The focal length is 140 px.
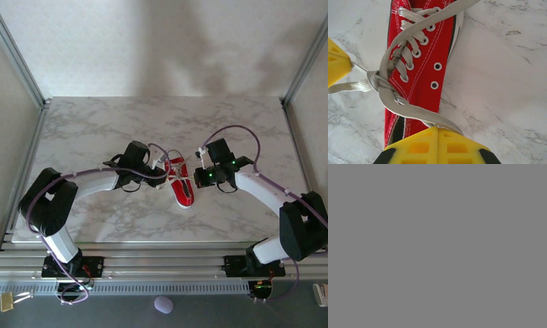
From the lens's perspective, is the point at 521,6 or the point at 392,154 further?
the point at 521,6

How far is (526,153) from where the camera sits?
0.472 feet

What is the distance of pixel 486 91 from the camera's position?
0.513ft

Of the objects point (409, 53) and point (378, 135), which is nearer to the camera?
point (409, 53)

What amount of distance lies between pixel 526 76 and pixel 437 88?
0.096 m

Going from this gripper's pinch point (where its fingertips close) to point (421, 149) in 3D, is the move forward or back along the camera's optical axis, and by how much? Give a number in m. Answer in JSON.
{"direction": "back", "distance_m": 0.020}

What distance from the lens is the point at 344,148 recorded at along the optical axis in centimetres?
22.7

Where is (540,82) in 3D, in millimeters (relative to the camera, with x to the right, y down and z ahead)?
(108, -1, 139)

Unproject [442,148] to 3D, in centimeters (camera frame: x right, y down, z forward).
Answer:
(0.3, 3.2, 6.5)

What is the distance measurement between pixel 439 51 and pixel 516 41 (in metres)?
0.086

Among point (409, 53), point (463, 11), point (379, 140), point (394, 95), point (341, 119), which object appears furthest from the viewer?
point (341, 119)

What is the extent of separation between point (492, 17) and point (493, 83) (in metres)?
0.076

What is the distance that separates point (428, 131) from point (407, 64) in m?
0.069

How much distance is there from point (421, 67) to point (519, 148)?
137mm

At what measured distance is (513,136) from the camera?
0.484 feet

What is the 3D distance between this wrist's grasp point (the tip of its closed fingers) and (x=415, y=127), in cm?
3.8

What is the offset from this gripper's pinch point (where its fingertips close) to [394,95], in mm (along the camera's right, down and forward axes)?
(-35, -26, 15)

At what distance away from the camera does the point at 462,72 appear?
0.165 meters

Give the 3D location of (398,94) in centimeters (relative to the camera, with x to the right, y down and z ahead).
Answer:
(-3.2, 0.9, 10.9)

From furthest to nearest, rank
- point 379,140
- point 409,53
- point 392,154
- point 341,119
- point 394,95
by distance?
point 341,119, point 379,140, point 409,53, point 394,95, point 392,154

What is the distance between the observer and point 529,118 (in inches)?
5.61

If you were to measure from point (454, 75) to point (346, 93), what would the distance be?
184mm

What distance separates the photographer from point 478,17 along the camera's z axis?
0.520ft

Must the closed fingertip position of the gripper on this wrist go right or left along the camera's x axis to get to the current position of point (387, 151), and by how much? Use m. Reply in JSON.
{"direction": "left", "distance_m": 0.024}

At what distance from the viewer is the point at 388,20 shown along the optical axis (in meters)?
0.198

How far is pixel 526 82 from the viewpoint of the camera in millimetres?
143
